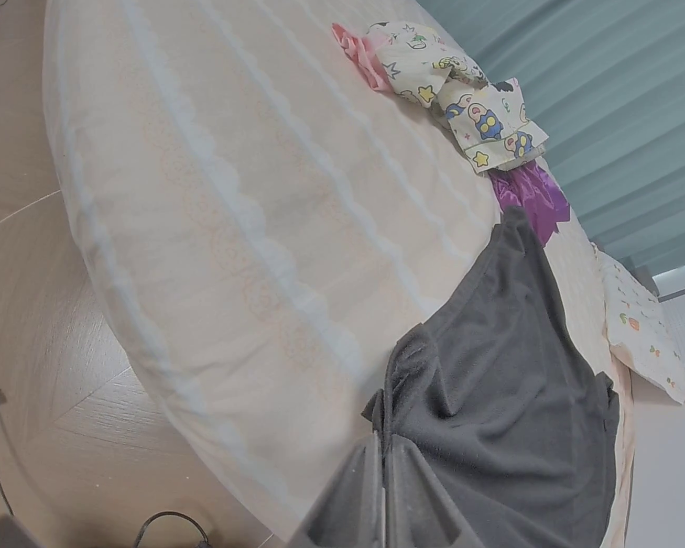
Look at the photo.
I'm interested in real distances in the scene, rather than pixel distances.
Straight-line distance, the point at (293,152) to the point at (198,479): 53.0 cm.
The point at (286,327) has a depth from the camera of 13.1 cm.
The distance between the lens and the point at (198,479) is 37.7 cm.
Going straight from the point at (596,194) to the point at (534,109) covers 57.6 cm.
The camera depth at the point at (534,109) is 112.9 cm.
